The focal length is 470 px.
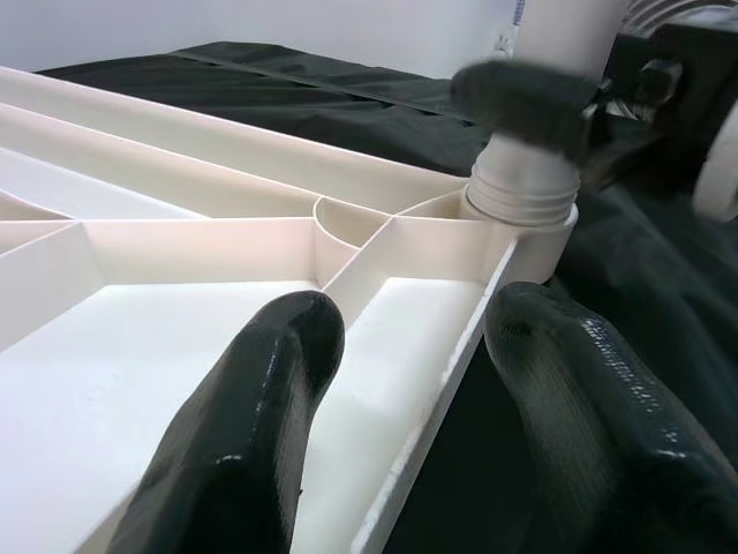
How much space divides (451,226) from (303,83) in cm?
38.6

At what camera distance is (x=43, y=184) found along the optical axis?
0.898 ft

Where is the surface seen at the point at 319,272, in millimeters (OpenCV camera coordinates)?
(-23, -1, 212)

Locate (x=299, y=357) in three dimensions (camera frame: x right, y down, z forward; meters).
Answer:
(-0.012, 0.013, 0.075)

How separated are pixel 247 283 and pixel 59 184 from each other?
0.155 meters

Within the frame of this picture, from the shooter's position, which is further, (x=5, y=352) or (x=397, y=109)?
(x=397, y=109)

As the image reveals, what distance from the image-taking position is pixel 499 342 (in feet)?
0.307

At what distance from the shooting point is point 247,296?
0.207 metres

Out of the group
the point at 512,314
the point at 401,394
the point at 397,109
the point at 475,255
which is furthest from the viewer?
the point at 397,109

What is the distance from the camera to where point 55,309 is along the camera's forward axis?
0.189m

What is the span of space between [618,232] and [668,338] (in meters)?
0.100

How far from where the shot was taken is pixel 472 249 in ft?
0.716

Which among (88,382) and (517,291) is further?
(88,382)

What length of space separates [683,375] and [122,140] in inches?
12.52

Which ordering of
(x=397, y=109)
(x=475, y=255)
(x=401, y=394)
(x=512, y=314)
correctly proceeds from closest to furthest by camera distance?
(x=512, y=314), (x=401, y=394), (x=475, y=255), (x=397, y=109)

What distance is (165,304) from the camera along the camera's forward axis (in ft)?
0.648

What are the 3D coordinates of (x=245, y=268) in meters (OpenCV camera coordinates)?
(-0.057, -0.003, 0.211)

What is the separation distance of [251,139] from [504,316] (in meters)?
0.212

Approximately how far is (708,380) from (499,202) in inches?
4.48

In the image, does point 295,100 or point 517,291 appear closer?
point 517,291

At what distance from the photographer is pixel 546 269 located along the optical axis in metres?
0.227

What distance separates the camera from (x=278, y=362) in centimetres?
6.7

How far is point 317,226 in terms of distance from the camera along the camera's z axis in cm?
20.7
